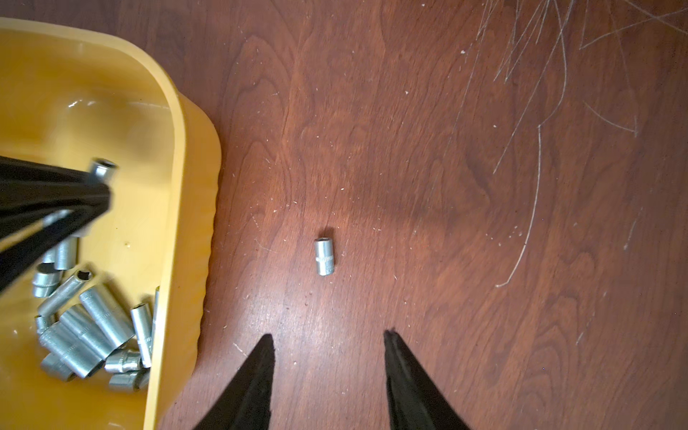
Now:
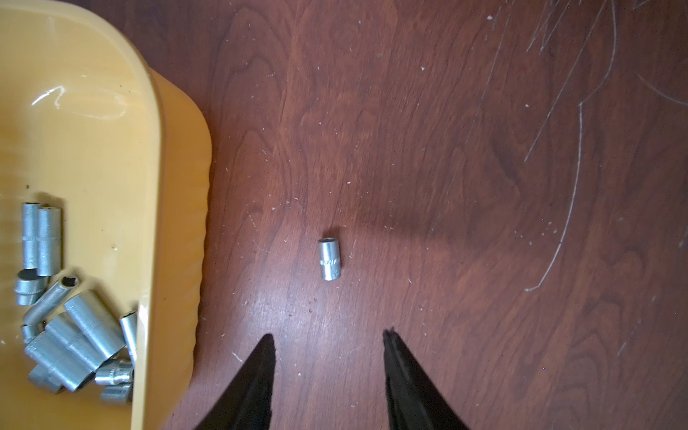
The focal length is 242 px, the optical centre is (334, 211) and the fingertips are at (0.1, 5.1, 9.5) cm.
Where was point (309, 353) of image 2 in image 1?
[304, 343]
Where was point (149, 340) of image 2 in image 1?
[166, 329]
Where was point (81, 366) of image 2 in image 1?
[91, 355]
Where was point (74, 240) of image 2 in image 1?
[89, 238]
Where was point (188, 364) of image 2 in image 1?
[193, 353]
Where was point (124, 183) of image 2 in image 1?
[140, 186]
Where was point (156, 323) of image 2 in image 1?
[171, 313]
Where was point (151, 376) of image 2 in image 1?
[164, 364]
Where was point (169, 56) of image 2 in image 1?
[185, 75]
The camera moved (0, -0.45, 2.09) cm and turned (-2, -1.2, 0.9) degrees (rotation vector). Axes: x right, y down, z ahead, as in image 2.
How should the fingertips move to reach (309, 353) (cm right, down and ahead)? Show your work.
Match in image 1: (304, 343)
Lens distortion: small
Without the rotation = (304, 343) rotated by (2, 1.2, -0.9) degrees = (312, 332)
Parallax in y = 332 - 353 = -21 px
Pixels from centre = 332 - 211 = 121 px
Depth = (focal length * move down - pixels from centre * move ahead) / parallax = (242 * (-0.45) - 121 * 2.09) / (-21) = (-108.9 - 252.89) / (-21) = -361.79 / (-21) = 17.2 cm
Right of the camera ~ -1.7 cm
Down from the camera ~ 9.4 cm
From the fingertips = (right, down, depth) - fingertips = (-1.7, 9.4, 17.2) - (0.1, 5.1, 9.5) = (-1.8, 4.3, 7.7) cm
Would closing now pinch that exact spot? no
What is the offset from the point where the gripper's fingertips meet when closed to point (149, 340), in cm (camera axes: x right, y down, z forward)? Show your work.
Match in image 1: (166, 329)
Lens distortion: small
Without the rotation = (166, 329) rotated by (2, 1.2, -0.9) degrees = (178, 320)
Parallax in x = 178 - 149 = 29 px
Pixels from centre = 178 - 334 = -156 px
Depth = (focal length * move right - pixels from centre * move ahead) / parallax = (242 * 0 - (-156) * 2.09) / 29 = (0 - (-326.04)) / 29 = 326.04 / 29 = 11.2 cm
Right of the camera ~ -8.6 cm
Down from the camera ~ 5.6 cm
From the fingertips = (right, down, depth) - fingertips = (-8.6, 5.6, 11.2) - (0.1, 5.1, 9.5) = (-8.7, 0.5, 1.7) cm
Would closing now pinch that exact spot? no
